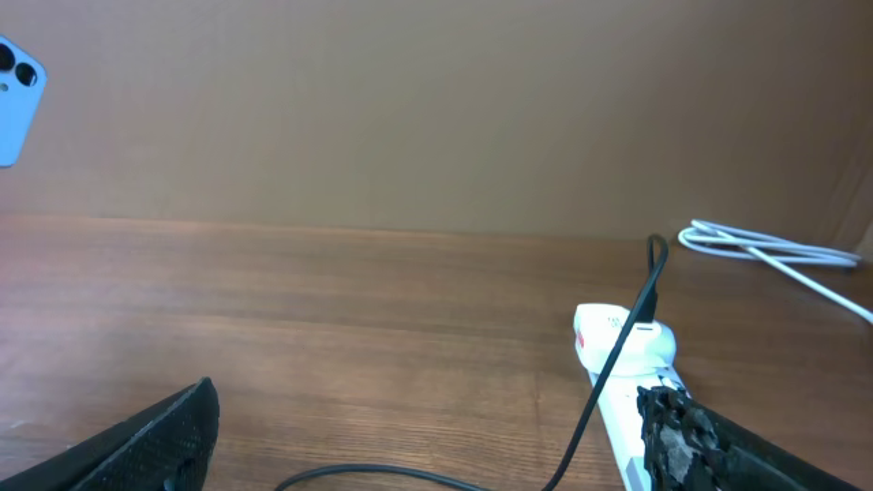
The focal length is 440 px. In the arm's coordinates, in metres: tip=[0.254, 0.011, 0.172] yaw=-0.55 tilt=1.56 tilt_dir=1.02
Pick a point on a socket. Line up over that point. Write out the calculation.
Socket: at (624, 362)
Where the gripper would land: below the image
Gap right in the image ~ 0.149 m
Gap up in the image ~ 0.196 m
Image right, in the arm's axes = (cos(yaw), sin(yaw)) = (cos(-0.55), sin(-0.55)) = (0.853, -0.523)
Image up, in the arm's axes = (-sin(yaw), cos(yaw)) = (0.523, 0.853)
Move = gap right * image right + gap up * image up = 0.149 * (0.853, -0.523) + 0.196 * (0.523, 0.853) = (0.230, 0.089) m
Goal = tip + move = (0.254, 0.011) + (0.230, 0.089) = (0.484, 0.100) m
Distance to move = sqrt(0.230**2 + 0.089**2) = 0.247 m
Lined up already (within 0.02 m)? 0.247 >= 0.02, so no
